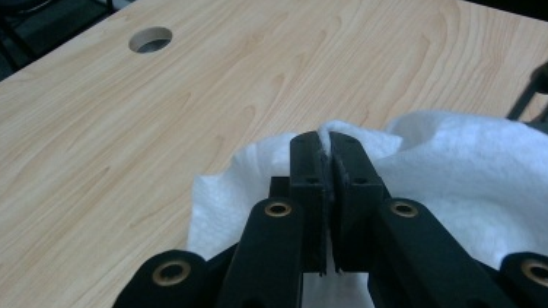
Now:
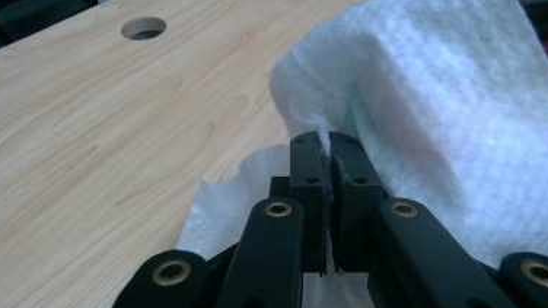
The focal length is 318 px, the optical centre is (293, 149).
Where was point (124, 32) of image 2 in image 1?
[131, 46]
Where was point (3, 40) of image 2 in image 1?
[29, 54]
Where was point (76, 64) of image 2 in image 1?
[87, 83]
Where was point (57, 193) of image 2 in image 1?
[74, 218]
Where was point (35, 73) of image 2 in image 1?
[49, 95]
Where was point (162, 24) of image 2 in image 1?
[168, 33]
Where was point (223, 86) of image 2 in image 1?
[231, 96]
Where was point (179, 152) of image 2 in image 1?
[189, 170]
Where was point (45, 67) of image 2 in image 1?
[59, 88]
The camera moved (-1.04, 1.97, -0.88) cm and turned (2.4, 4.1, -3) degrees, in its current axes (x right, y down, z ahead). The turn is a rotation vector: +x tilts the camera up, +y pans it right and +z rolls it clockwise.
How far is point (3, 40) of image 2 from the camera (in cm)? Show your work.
Match in image 1: (29, 54)
Lens distortion: small
Without the rotation = (29, 54) rotated by (-2.4, -4.1, 3) degrees = (-3, 48)
Shift in y = 48 − 40 = 8 px, too small to triangulate
Depth by eye ≈ 82.7 cm
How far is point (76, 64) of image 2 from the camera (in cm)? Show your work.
Match in image 1: (87, 83)
Lens distortion: small
Without the rotation = (87, 83) rotated by (-2.4, -4.1, 3) degrees = (59, 82)
Shift in y = 82 − 64 = 18 px
Pixels from centre = 82 − 149 = -67 px
Depth = (focal length × move down − pixels from centre × move ahead) ÷ shift = (318 × 1.97 − (-67) × (-0.88)) ÷ 18 = (626.46 − 58.96) ÷ 18 = 567.5 ÷ 18 = 31.5 cm
